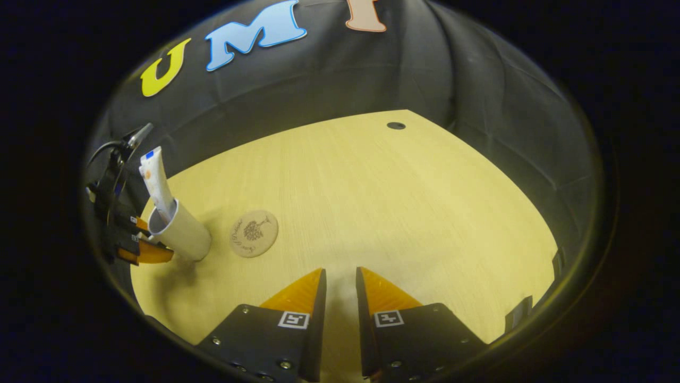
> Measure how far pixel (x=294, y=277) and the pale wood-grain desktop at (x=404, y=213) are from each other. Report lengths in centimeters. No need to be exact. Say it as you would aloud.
Nineteen centimetres.
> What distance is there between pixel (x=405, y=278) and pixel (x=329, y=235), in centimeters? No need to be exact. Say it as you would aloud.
Twelve centimetres.
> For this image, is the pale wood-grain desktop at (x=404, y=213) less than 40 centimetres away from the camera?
Yes.
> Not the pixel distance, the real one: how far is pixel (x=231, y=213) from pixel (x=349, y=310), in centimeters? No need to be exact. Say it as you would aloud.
Twenty-seven centimetres.
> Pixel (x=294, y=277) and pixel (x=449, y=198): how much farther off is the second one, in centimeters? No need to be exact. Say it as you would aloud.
Six centimetres.
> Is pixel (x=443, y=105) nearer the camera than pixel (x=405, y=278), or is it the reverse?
Pixel (x=405, y=278).
